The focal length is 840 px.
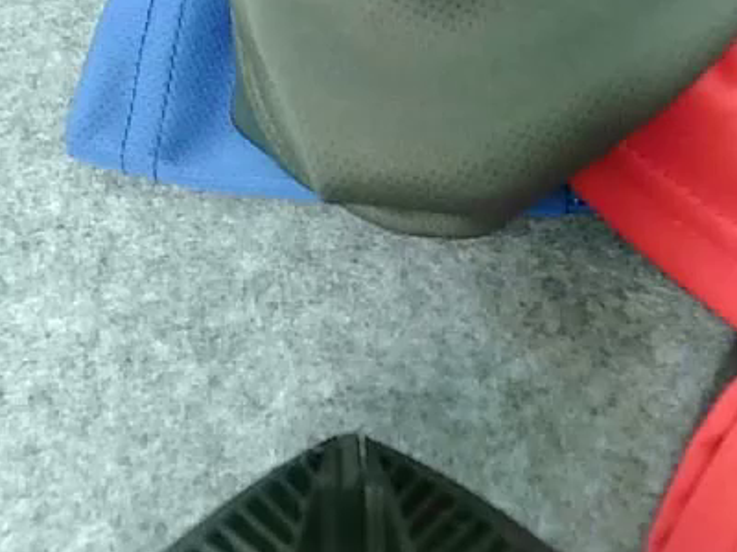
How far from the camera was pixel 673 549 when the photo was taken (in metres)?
0.144

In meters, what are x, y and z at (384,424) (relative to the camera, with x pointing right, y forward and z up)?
(0.003, 0.157, -0.028)

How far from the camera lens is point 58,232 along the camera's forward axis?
162 millimetres

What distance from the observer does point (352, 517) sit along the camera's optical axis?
0.121 m

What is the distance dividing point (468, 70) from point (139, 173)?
69 millimetres

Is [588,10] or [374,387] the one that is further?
[374,387]

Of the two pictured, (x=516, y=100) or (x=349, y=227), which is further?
(x=349, y=227)

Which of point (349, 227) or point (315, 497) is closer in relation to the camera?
point (315, 497)

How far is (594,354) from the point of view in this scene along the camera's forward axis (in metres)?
0.161

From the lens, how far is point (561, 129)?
11.8 cm

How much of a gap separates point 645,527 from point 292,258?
0.276ft

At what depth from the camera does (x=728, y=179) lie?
0.150 meters

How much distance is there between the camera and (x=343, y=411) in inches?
6.20

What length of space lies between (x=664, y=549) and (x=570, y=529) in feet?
0.057

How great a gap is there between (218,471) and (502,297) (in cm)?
6.3

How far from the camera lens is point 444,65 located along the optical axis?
0.117 meters

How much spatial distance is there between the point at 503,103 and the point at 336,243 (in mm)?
54

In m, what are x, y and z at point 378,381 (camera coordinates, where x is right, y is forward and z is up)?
(0.002, 0.159, -0.020)

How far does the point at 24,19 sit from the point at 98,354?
0.220 feet

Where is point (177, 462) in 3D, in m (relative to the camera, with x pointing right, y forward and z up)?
(-0.035, 0.156, -0.035)

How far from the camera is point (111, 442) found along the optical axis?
0.156m
